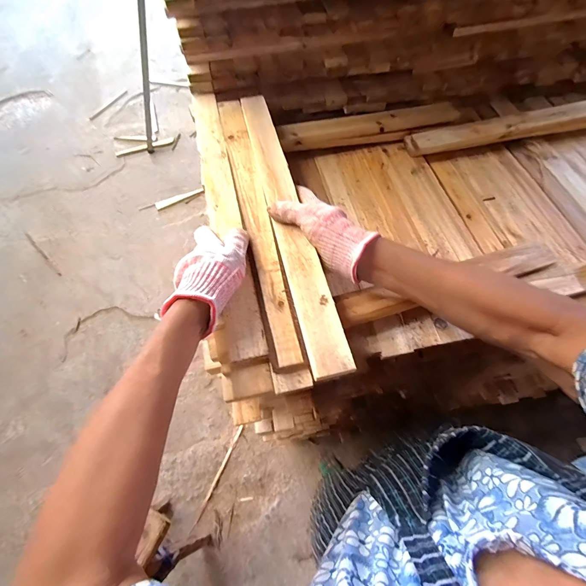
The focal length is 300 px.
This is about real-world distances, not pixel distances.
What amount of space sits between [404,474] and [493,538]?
134 mm

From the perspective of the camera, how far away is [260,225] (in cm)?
40.5

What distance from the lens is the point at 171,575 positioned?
1.024 meters

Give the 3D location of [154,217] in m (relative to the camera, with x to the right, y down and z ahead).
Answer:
(-0.885, -0.484, 1.903)

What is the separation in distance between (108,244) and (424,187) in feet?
6.075

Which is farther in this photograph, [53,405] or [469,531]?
[53,405]

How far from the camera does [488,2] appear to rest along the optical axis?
0.529 m

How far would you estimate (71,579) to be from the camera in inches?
6.87

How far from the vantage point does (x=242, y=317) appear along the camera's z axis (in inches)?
13.29

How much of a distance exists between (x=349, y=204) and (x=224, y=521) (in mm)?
1276

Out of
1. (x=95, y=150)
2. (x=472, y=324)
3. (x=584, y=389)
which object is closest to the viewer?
(x=584, y=389)

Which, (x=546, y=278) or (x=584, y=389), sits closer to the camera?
(x=584, y=389)

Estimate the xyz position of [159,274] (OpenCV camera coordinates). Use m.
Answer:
(-0.765, -0.107, 1.714)

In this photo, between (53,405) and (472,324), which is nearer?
(472,324)

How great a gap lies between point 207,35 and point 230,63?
51mm

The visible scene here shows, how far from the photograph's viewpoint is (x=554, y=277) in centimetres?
42.3

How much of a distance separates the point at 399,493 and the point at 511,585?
0.396 ft

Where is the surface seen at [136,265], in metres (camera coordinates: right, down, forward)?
(-0.914, -0.160, 1.734)

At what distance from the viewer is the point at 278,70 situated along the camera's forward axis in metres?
0.549

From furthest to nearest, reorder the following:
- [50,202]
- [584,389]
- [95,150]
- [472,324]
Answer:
1. [95,150]
2. [50,202]
3. [472,324]
4. [584,389]

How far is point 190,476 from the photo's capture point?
1225 mm

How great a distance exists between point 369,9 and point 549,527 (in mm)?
708

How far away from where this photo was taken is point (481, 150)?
58.1 centimetres
